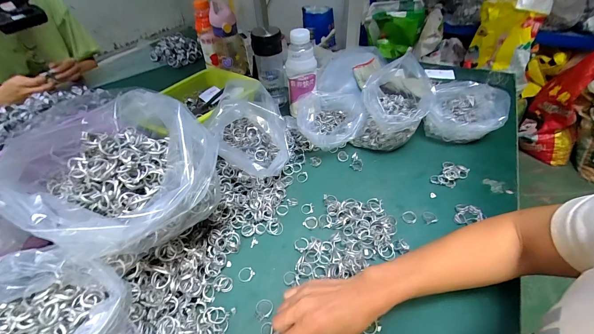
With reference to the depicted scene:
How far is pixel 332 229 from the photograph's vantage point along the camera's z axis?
0.45 meters

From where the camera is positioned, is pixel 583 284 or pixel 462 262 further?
pixel 462 262

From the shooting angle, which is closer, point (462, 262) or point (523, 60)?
point (462, 262)

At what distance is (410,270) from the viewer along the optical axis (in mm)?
313

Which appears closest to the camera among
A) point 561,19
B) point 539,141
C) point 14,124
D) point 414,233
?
point 414,233

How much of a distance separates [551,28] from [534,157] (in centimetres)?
64.7

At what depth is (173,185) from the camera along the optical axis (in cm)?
32.1

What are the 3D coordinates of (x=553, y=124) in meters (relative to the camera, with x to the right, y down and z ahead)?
(1.316, -0.219, 1.419)

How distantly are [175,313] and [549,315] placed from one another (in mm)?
378

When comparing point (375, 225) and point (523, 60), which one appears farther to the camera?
point (523, 60)

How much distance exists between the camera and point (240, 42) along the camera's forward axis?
2.611ft

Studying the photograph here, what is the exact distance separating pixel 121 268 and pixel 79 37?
101.2 centimetres

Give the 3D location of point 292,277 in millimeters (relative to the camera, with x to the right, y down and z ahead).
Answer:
(-6, 156, 390)

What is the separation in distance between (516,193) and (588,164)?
4.788 ft

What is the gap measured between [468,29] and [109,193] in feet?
6.26

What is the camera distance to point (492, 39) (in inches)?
54.95

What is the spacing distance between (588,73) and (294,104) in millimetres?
1434

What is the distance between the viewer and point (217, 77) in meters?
0.72

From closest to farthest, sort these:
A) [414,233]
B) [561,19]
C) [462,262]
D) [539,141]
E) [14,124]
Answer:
[462,262]
[414,233]
[14,124]
[561,19]
[539,141]

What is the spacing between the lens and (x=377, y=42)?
161.7 cm

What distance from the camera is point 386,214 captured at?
45.4 cm

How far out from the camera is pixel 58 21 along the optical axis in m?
0.87

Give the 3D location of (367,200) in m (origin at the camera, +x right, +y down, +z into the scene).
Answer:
(0.122, 0.058, 0.480)
